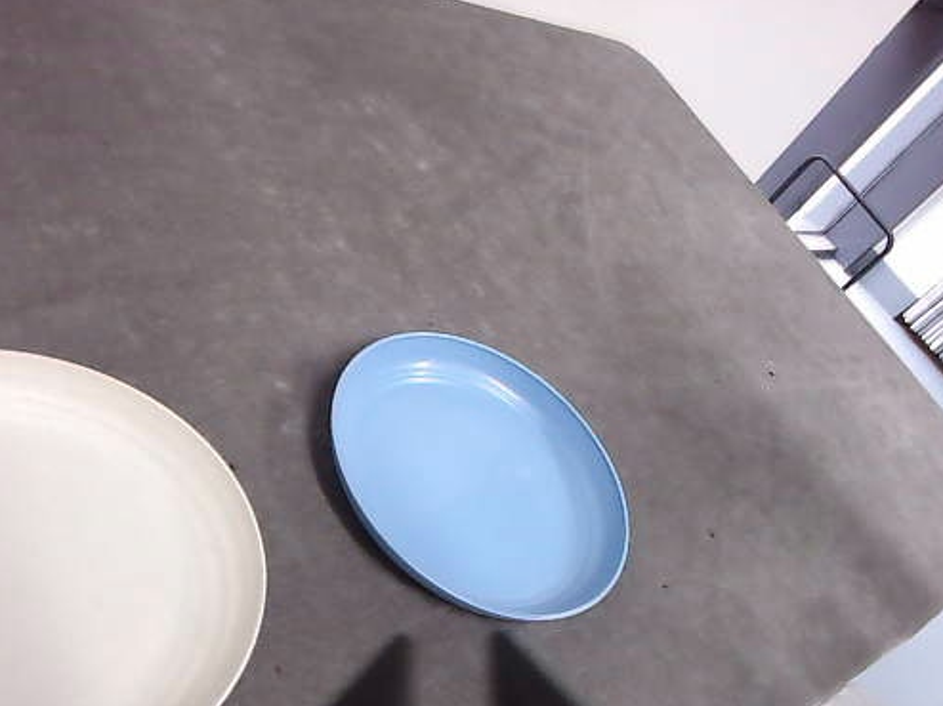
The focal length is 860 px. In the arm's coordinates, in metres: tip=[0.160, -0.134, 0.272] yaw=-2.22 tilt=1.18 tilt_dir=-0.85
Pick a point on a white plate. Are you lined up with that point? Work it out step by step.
White plate: pixel (50, 560)
Spot straight below the gripper: below the picture
Error right in the picture ≈ -0.070 m
Error up in the picture ≈ 0.160 m
Picture right, in the arm's axes = (cos(yaw), sin(yaw)) = (cos(-2.22), sin(-2.22)) = (-0.605, -0.797)
Picture up, in the arm's axes = (-sin(yaw), cos(yaw)) = (0.797, -0.605)
Move = error right × picture right + error up × picture up = -0.070 × (-0.605, -0.797) + 0.160 × (0.797, -0.605) = (0.170, -0.041) m
Goal = tip + move = (0.160, -0.134) + (0.170, -0.041) = (0.330, -0.175) m
Length of the move = √(0.170² + (-0.041)²) = 0.175 m
Lined up (within 0.02 m)? 0.175 ≥ 0.02, so no
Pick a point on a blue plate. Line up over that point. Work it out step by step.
Blue plate: pixel (480, 477)
Spot straight below the gripper: below the picture
Error right in the picture ≈ 0.135 m
Error up in the picture ≈ 0.288 m
Picture right, in the arm's axes = (cos(yaw), sin(yaw)) = (cos(-2.22), sin(-2.22)) = (-0.605, -0.797)
Picture up, in the arm's axes = (-sin(yaw), cos(yaw)) = (0.797, -0.605)
Move = error right × picture right + error up × picture up = 0.135 × (-0.605, -0.797) + 0.288 × (0.797, -0.605) = (0.148, -0.282) m
Goal = tip + move = (0.160, -0.134) + (0.148, -0.282) = (0.308, -0.416) m
Length of the move = √(0.148² + (-0.282)²) = 0.318 m
Lined up to begin with (within 0.02 m)? 0.318 ≥ 0.02, so no
